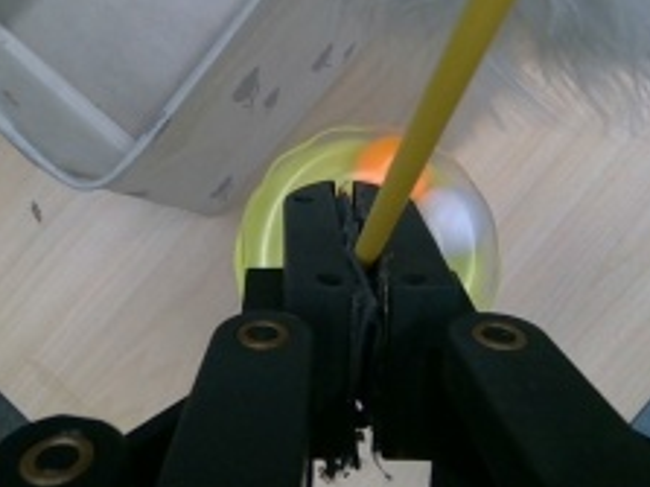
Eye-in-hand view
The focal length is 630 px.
The distance from the camera to the point at column 359, row 123 is 41.3 cm.
The point at column 10, row 284 is more remote from the camera than the point at column 333, row 36 by 9.9 cm.
Measured point to point, the point at column 421, row 252 and the point at column 386, row 406 are 2.4 cm apart.
The camera sees the point at column 386, row 406 at a depth of 8.8 cm.
Relative to the camera, the point at column 645, row 129 sits at a depth of 40.0 cm.
A straight line from the point at column 645, row 129 to the point at column 359, row 123 would be 17.7 cm long.
Seen from the camera, the point at column 88, row 354 lies at a depth of 42.7 cm.
Along the camera's viewing axis, the point at column 421, row 252 is 9.8 cm out.
